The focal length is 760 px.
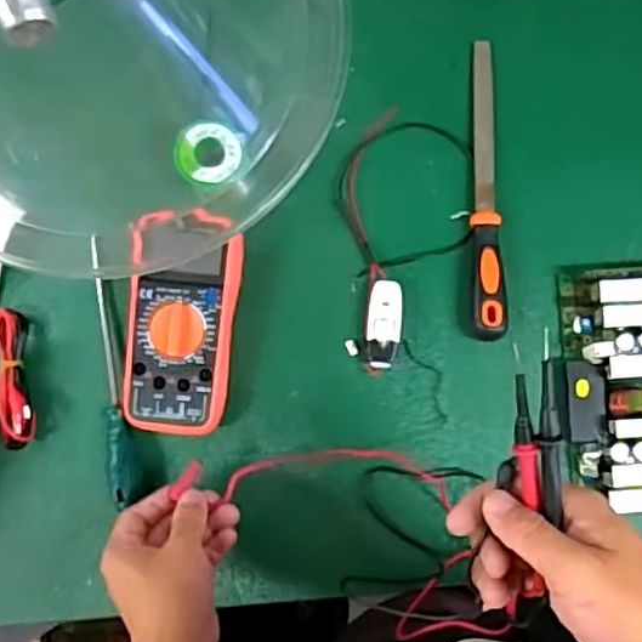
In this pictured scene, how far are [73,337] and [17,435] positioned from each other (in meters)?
0.090

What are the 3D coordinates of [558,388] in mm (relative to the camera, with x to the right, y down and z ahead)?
(197, 56, 608)

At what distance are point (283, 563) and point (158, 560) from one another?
0.128 meters

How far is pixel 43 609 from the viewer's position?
0.613 meters

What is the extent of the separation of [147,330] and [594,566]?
0.397 meters

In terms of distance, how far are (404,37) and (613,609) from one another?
50.8cm

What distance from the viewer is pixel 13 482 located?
25.18 inches

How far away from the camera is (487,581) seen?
38.6cm

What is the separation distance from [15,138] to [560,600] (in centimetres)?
54.2

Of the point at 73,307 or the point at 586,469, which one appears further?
the point at 73,307

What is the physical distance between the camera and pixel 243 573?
613 millimetres

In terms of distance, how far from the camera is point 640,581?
32.7 centimetres

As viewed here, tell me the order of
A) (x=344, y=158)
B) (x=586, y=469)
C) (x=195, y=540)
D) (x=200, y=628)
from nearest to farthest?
(x=200, y=628) → (x=195, y=540) → (x=586, y=469) → (x=344, y=158)

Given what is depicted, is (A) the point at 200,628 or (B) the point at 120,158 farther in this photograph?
(B) the point at 120,158

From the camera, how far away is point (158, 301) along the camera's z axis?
2.022 feet

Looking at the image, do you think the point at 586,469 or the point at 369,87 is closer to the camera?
the point at 586,469

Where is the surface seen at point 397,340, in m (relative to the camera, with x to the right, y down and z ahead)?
(0.064, 0.017, 0.621)

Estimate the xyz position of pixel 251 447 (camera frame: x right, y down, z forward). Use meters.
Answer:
(-0.057, 0.106, 0.637)

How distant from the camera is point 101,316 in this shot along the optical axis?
0.650 meters

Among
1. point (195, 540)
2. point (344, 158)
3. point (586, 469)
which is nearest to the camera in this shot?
point (195, 540)

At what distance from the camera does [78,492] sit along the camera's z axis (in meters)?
0.638

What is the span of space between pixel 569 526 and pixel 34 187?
51.2 cm

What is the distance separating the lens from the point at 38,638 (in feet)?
3.847
